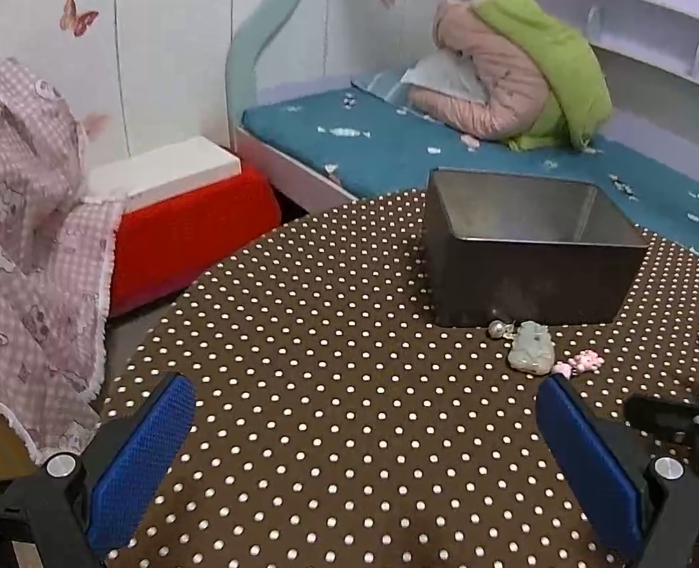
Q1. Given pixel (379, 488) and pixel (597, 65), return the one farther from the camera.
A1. pixel (597, 65)

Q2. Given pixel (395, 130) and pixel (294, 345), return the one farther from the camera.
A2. pixel (395, 130)

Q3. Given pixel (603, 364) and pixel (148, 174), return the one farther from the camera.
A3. pixel (148, 174)

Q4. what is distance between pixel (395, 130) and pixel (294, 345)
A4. 1.213 meters

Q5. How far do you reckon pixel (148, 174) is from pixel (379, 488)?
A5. 1.183 meters

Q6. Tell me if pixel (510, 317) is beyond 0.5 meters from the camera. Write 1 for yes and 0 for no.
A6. 0

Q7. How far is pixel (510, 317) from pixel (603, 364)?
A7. 0.073 meters

